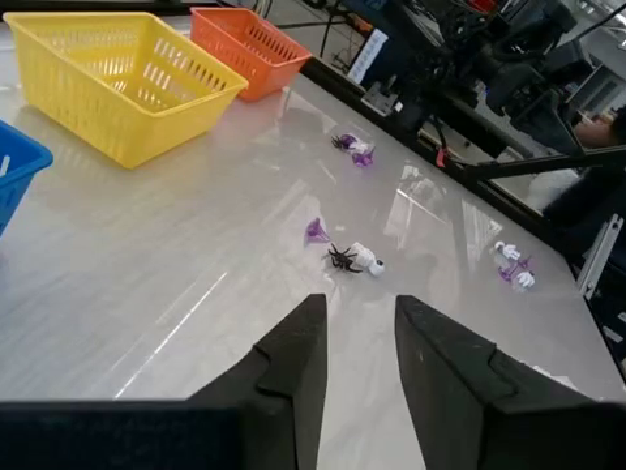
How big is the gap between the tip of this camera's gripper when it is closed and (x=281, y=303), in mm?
187

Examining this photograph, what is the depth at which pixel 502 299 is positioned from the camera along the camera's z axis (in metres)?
0.464

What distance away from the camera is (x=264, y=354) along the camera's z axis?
72mm

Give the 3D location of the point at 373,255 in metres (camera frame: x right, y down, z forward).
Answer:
(0.054, 0.018, 0.376)

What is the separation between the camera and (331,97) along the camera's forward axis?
67.8 cm

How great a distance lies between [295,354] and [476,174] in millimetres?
710

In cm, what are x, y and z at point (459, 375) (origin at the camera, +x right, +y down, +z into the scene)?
(2.4, 2.3, 6.7)

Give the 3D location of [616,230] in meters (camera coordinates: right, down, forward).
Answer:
(0.504, -0.008, 0.681)

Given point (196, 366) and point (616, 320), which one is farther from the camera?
point (616, 320)

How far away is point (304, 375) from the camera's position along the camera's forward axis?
0.215 feet

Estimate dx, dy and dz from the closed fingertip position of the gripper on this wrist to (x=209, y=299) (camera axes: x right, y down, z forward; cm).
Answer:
(-7.7, 2.0, 15.4)

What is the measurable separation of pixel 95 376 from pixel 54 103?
0.198 meters

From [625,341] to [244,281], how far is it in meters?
0.821

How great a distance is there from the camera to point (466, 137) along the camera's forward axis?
103.4 cm

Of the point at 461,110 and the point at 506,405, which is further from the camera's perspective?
the point at 461,110

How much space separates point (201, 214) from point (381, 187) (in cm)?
26.5

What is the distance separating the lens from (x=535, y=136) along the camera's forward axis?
52.3 cm

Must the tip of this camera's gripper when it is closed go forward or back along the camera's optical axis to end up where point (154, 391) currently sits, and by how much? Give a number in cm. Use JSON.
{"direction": "forward", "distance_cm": 9.7}

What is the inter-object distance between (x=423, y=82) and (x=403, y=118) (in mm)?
64

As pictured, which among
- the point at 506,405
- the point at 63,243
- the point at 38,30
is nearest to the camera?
the point at 506,405

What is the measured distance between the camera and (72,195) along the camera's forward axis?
10.57 inches

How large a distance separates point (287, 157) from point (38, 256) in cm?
26.8

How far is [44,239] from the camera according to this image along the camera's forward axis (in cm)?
23.6

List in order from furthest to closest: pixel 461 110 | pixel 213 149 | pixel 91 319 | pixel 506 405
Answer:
1. pixel 461 110
2. pixel 213 149
3. pixel 91 319
4. pixel 506 405

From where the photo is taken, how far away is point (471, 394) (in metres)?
0.063

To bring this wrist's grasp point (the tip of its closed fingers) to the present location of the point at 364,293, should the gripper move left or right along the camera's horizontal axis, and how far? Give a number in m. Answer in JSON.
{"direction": "right", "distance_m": 0.029}

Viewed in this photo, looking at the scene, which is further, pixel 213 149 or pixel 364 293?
pixel 213 149
